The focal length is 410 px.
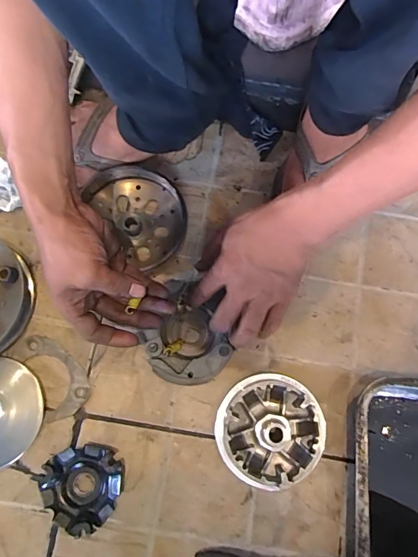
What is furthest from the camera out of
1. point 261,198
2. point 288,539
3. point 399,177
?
point 261,198

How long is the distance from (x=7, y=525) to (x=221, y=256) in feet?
1.207

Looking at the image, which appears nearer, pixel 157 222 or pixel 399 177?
pixel 399 177

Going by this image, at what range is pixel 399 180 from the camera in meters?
0.312

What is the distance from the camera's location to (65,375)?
1.541ft

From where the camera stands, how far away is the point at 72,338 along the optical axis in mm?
480

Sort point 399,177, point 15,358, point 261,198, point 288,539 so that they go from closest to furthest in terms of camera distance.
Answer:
point 399,177
point 288,539
point 15,358
point 261,198

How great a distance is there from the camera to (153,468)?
0.452 m

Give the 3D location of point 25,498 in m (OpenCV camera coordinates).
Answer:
(-0.197, 0.236, 0.435)

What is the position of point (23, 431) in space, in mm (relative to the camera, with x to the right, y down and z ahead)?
(-203, 166, 442)

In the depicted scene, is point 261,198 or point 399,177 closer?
point 399,177

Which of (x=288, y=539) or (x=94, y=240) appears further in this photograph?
(x=288, y=539)

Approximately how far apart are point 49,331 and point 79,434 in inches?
4.87

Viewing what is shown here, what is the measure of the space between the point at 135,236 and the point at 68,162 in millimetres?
157

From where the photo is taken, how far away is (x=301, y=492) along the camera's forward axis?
44.7 cm

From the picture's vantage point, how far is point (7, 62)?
0.311 m

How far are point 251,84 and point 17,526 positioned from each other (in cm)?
60.2

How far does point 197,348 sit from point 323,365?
15.0 cm

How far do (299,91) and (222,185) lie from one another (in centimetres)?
16.6

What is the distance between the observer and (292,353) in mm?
483

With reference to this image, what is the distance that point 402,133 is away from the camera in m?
0.293

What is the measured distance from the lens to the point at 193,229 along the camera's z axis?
521 mm

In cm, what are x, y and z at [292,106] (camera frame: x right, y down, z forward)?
(11.4, -23.4, 55.1)
